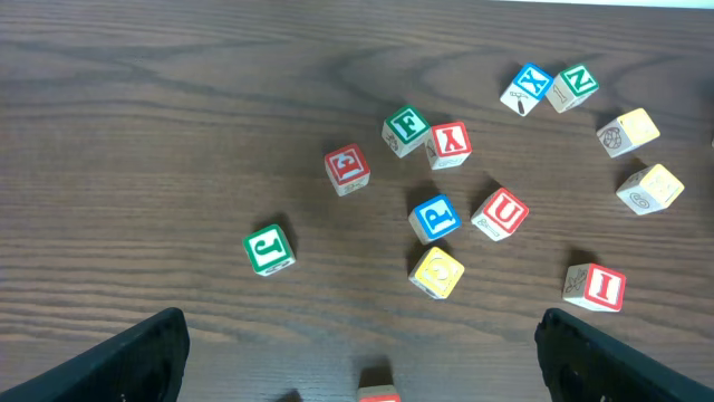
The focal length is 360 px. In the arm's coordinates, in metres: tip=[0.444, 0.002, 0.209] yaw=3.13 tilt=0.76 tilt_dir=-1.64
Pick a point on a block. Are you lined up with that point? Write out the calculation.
Block: at (594, 289)
Going straight down, the gripper lands at: (343, 319)
Gap right in the image: about 0.198 m
Gap up in the image: about 0.024 m
Image right, in the arm's axes = (cos(yaw), sin(yaw)) = (cos(3.13), sin(3.13)) = (-1.000, 0.012)
Image up, in the arm's axes = (-sin(yaw), cos(yaw)) = (-0.012, -1.000)
Move = gap right * image right + gap up * image up = 0.198 * (-1.000, 0.012) + 0.024 * (-0.012, -1.000) = (-0.198, -0.022) m
Goal = tip + move = (0.444, 0.002) + (-0.198, -0.022) = (0.246, -0.020) m
Length of the move = sqrt((-0.198)^2 + (-0.022)^2) = 0.199 m
Lined up (within 0.02 m)? 0.199 >= 0.02, so no
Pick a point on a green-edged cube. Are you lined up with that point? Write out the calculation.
Green-edged cube: at (266, 245)
Going straight down, the gripper lands at: (343, 319)
Gap right in the image: about -0.062 m
Gap up in the image: about 0.055 m
Image right, in the arm's axes = (cos(yaw), sin(yaw)) = (cos(3.13), sin(3.13)) = (-1.000, 0.012)
Image up, in the arm's axes = (-sin(yaw), cos(yaw)) = (-0.012, -1.000)
Move = gap right * image right + gap up * image up = -0.062 * (-1.000, 0.012) + 0.055 * (-0.012, -1.000) = (0.061, -0.056) m
Goal = tip + move = (0.444, 0.002) + (0.061, -0.056) = (0.505, -0.054) m
Length of the move = sqrt(0.061^2 + (-0.056)^2) = 0.083 m
Lined up (within 0.02 m)? 0.083 >= 0.02, so no
